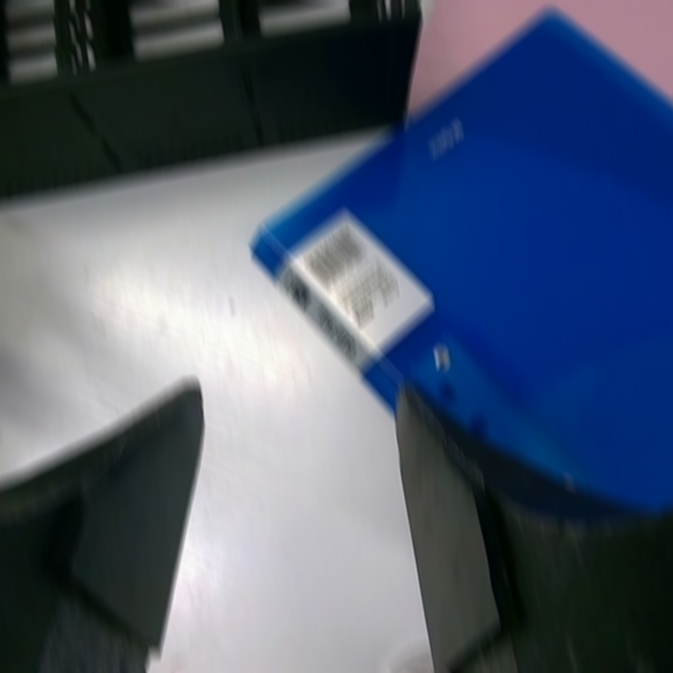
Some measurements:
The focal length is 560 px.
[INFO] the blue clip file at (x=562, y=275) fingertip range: 212 millimetres
